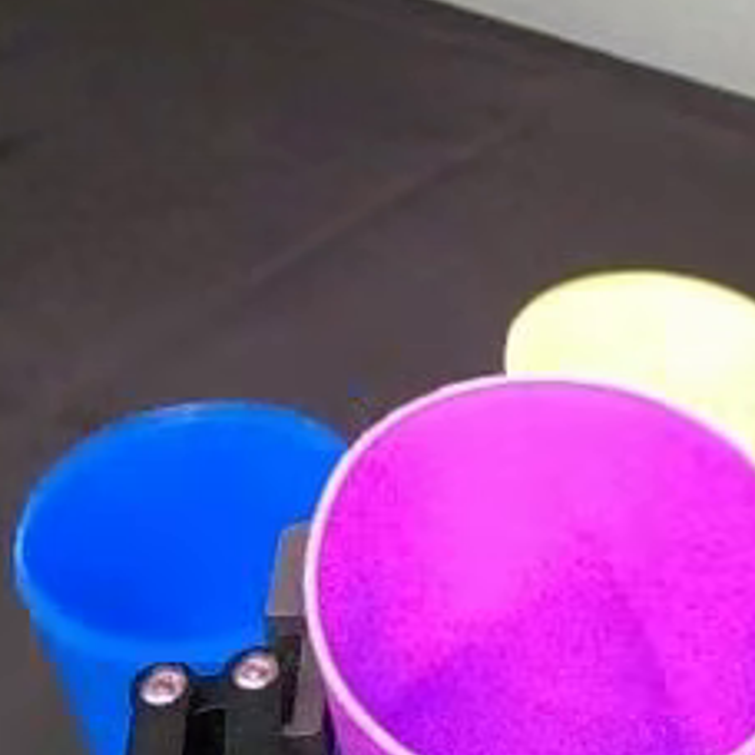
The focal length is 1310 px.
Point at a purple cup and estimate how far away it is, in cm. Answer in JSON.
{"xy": [567, 587], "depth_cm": 19.1}
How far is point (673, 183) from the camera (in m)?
0.52
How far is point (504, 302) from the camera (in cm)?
44.4
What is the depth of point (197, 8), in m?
0.67
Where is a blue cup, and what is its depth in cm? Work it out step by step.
Location: (157, 521)
Edge pixels: (55, 663), (290, 411)
Apparent size = √((290 - 55)² + (663 - 411)²) = 345 px
Actual size ≈ 6.6 cm
Distance = focal length · actual size / apparent size = 1310 · 6.6 / 345 = 25.1 cm
